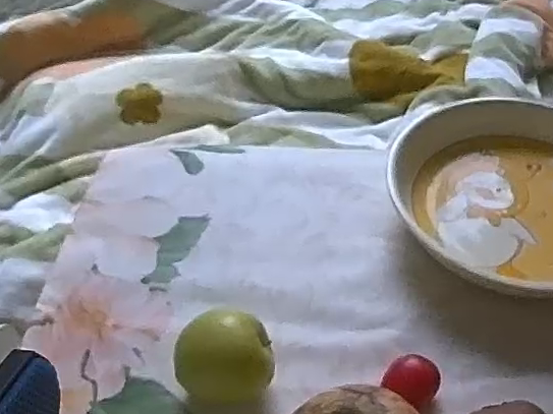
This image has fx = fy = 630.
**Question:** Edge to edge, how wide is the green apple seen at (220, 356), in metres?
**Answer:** Approximately 0.052 m

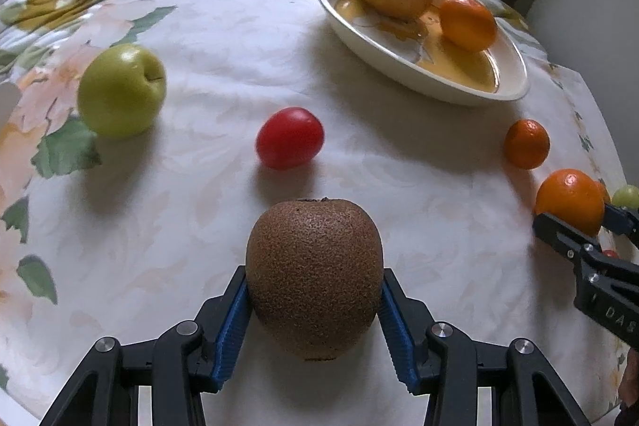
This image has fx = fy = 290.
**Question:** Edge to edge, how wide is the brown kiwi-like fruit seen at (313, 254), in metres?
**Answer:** Approximately 0.049 m

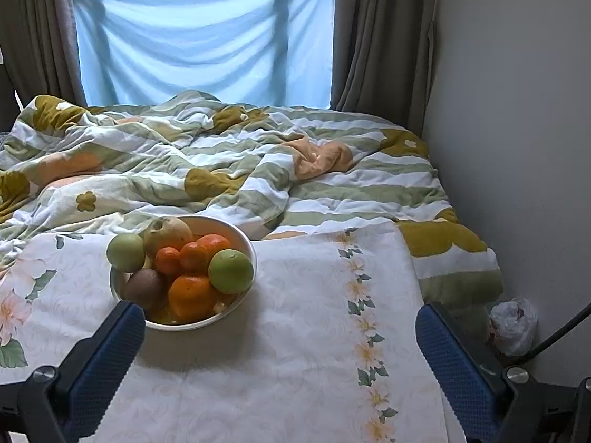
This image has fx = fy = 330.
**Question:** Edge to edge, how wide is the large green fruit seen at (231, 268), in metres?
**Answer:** Approximately 0.052 m

